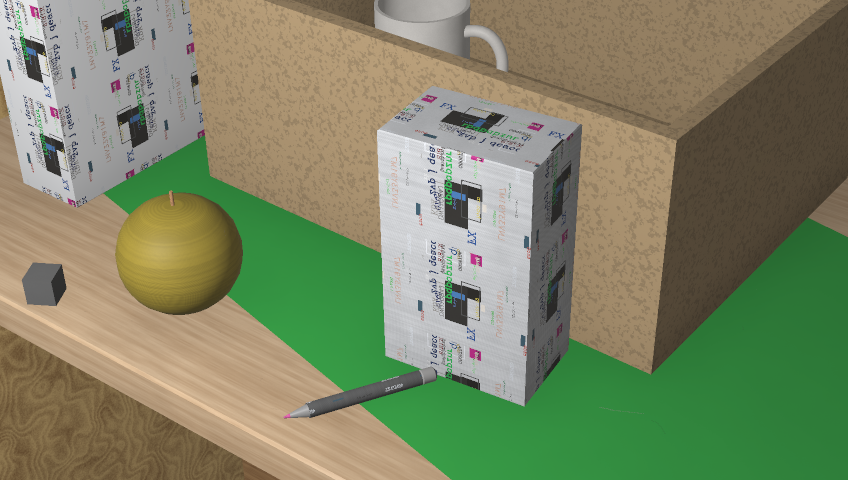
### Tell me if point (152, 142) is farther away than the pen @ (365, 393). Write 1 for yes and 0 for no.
1

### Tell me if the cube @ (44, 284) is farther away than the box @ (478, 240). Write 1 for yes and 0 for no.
1

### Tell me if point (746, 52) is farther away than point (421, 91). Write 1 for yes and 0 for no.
1

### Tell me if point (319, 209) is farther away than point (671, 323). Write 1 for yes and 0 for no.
1

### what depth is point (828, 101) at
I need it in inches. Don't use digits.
thirty-six inches

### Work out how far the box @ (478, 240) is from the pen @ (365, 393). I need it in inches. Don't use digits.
five inches

